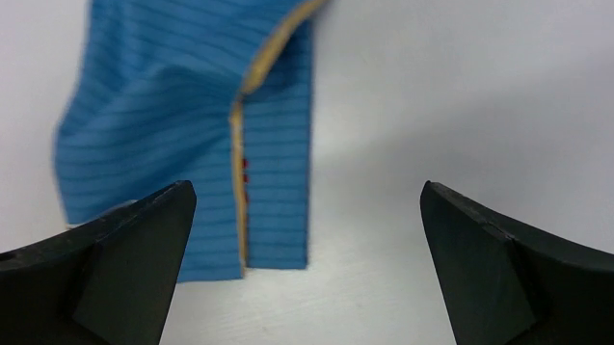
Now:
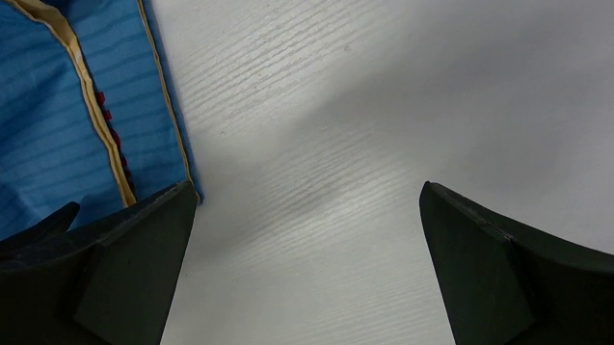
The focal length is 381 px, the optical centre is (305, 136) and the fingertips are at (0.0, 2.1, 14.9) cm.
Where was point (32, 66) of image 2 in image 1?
[204, 130]
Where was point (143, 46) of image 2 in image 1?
[302, 136]
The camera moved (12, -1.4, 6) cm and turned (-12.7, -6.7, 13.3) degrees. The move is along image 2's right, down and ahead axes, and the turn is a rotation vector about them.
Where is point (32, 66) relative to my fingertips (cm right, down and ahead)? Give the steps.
Match in image 1: (204, 130)
Lens distortion: small
Corrected for the turn = (204, 130) rotated by (12.7, 6.7, -13.3) degrees = (240, 64)
Disparity in x = 240 - 32 = 208 px
Pixels from centre = 240 - 305 = -65 px
Depth = (focal length * move right - pixels from centre * move ahead) / disparity = (381 * 12 - (-65) * 6) / 208 = (4572 - (-390)) / 208 = 4962 / 208 = 23.9 cm
Right of the camera: about -17.4 cm
Down from the camera: about -4.4 cm
Offset = (right, down, depth) - fingertips = (-17.4, -4.4, 23.9) - (0.0, 2.1, 14.9) = (-17.4, -6.5, 9.0) cm
Between the fingers? no
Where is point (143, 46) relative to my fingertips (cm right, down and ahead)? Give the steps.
Match in image 1: (302, 136)
Lens distortion: small
Corrected for the turn = (302, 136) rotated by (12.7, 6.7, -13.3) degrees = (337, 46)
Disparity in x = 337 - 143 = 194 px
Pixels from centre = 337 - 305 = 32 px
Depth = (focal length * move right - pixels from centre * move ahead) / disparity = (381 * 12 - 32 * 6) / 194 = (4572 - 192) / 194 = 4380 / 194 = 22.6 cm
Right of the camera = (x - centre x) * depth / focal length = (143 - 305) * 22.6 / 381 = -9.6 cm
Down from the camera = (y - centre y) * depth / focal length = (46 - 136) * 22.6 / 381 = -5.3 cm
Offset = (right, down, depth) - fingertips = (-9.6, -5.3, 22.6) - (0.0, 2.1, 14.9) = (-9.6, -7.4, 7.7) cm
Between the fingers? no
